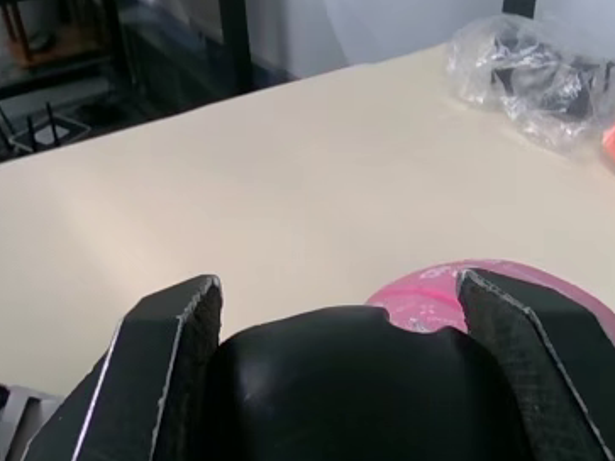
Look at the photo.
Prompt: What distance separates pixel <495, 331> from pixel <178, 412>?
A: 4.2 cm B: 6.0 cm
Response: A: 4.2 cm

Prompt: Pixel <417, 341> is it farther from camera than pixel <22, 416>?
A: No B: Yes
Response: A: No

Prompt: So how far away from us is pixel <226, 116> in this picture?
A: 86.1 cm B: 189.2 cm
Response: A: 86.1 cm

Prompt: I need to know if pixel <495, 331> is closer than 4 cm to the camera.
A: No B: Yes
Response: A: No

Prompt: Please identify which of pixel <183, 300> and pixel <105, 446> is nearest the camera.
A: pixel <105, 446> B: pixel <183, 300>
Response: A: pixel <105, 446>

